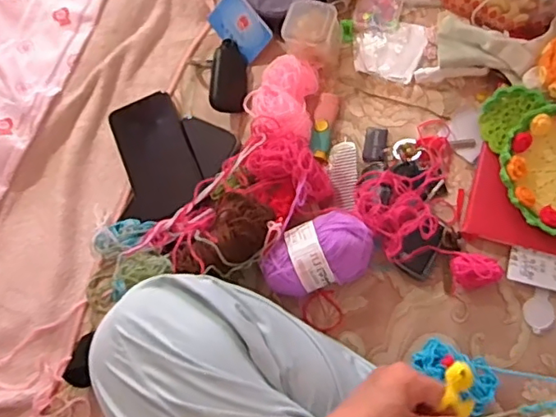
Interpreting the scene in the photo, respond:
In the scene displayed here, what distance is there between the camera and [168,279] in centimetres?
50.6

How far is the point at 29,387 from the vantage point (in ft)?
2.03

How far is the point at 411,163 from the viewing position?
60.9 centimetres

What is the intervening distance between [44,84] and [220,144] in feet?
0.72

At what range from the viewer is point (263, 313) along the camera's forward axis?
0.50 metres

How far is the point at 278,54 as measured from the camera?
2.247ft

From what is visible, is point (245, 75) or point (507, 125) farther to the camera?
point (245, 75)

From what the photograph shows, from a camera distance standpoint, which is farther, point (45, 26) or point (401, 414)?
point (45, 26)

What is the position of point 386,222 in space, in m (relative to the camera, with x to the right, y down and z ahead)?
(0.118, 0.015, 0.585)

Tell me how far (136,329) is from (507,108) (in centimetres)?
44.1

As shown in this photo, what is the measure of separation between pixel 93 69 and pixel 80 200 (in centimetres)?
16.4

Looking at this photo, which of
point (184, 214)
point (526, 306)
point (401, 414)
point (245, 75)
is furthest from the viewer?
point (245, 75)

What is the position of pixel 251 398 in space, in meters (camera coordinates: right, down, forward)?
(-0.018, 0.151, 0.456)

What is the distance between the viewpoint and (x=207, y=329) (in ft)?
1.55

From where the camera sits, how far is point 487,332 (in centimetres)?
56.3

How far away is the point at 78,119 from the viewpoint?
0.70 meters

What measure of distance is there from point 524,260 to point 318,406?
0.27 metres

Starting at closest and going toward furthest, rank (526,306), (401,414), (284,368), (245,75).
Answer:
(401,414)
(284,368)
(526,306)
(245,75)

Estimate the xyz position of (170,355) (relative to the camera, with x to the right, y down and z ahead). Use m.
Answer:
(-0.082, 0.116, 0.466)

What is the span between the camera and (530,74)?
0.58 metres

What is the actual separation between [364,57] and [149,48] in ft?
0.89

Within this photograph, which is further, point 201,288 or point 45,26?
point 45,26

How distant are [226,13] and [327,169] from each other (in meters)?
0.24
